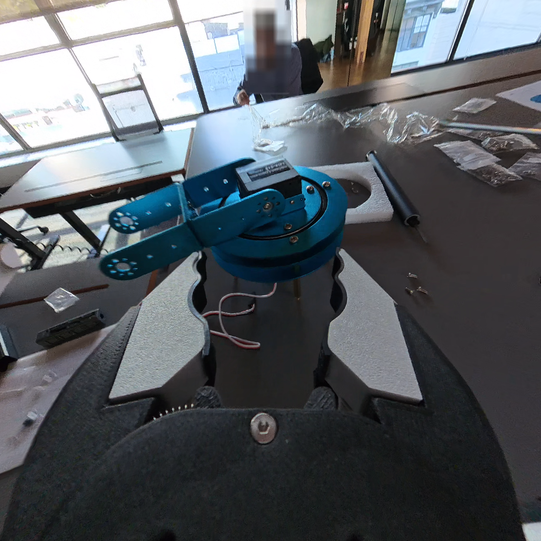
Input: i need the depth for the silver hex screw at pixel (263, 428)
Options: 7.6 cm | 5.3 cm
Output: 5.3 cm
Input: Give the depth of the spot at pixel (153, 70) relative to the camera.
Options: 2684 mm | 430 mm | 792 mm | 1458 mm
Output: 2684 mm
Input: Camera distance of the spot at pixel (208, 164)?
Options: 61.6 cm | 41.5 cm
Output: 41.5 cm
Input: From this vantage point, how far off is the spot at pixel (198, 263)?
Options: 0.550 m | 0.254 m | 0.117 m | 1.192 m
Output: 0.117 m
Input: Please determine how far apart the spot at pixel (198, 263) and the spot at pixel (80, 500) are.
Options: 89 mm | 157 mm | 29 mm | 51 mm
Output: 89 mm
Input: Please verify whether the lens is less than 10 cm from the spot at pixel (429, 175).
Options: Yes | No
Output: No
